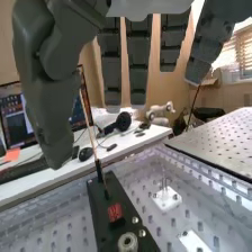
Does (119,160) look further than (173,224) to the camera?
Yes

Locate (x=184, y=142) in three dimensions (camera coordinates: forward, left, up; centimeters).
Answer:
(46.6, -17.4, -3.9)

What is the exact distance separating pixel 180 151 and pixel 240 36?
279.0 cm

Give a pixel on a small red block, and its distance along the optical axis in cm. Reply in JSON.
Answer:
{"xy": [115, 212], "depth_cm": 23.0}

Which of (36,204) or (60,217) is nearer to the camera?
(60,217)

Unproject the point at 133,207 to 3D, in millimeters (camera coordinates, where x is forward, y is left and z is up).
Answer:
(254, -9, -102)

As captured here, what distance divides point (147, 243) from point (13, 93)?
108.0 centimetres

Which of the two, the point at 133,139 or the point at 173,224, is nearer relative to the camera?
the point at 173,224

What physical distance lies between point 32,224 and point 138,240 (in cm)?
22.4

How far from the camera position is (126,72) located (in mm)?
2673

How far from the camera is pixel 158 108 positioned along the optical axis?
2738mm

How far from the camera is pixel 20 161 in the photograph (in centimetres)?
103.4

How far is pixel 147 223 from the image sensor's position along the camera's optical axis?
0.23m

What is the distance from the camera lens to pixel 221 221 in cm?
20.2

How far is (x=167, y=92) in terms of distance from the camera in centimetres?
315.9

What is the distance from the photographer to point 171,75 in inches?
125.68

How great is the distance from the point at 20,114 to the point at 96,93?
1847 millimetres

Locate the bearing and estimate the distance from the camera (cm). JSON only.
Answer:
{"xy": [127, 242], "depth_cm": 18.5}

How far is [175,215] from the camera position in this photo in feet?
0.75
